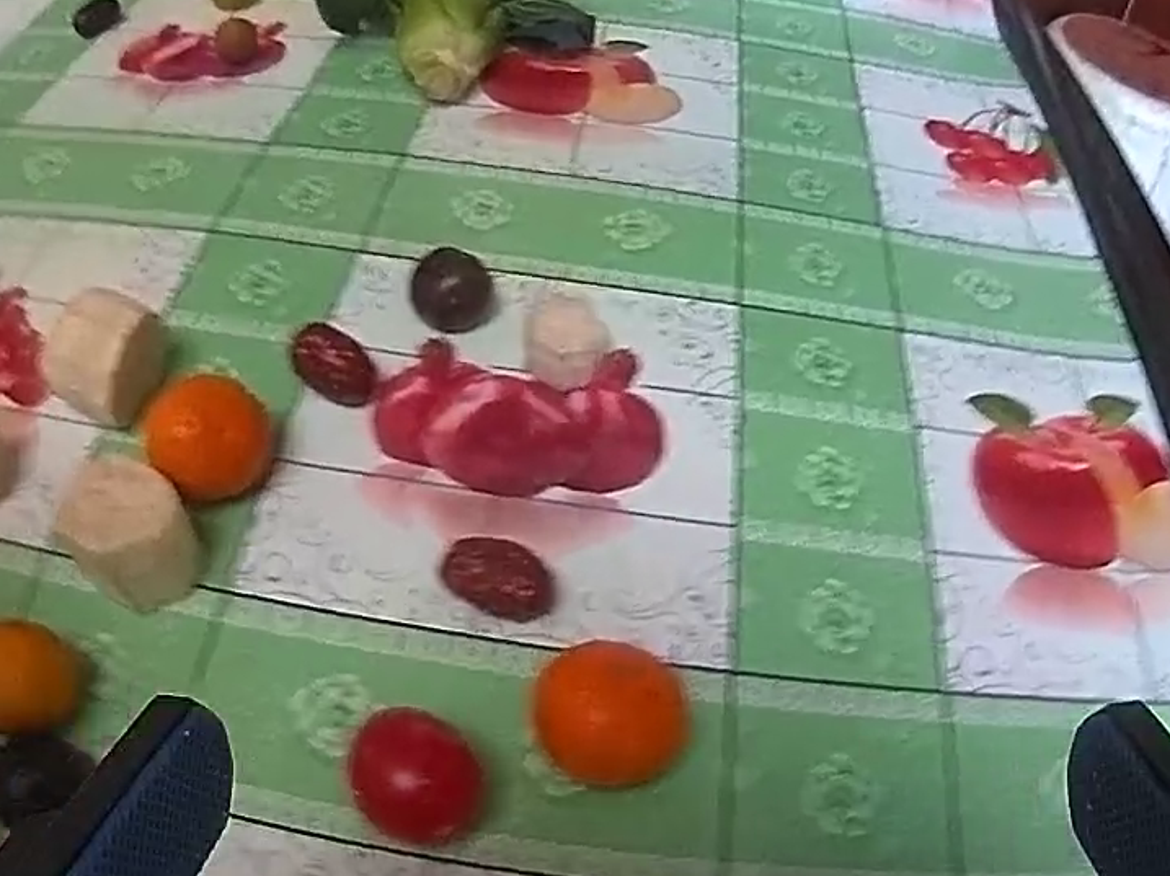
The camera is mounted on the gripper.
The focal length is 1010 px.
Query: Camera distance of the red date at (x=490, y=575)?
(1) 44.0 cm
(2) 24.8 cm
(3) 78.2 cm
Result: (2)
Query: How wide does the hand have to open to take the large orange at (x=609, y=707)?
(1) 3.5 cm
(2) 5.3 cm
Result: (1)
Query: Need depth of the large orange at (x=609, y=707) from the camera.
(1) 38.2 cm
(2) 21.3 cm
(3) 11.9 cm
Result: (2)
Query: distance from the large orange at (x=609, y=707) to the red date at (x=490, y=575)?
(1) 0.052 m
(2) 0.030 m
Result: (1)
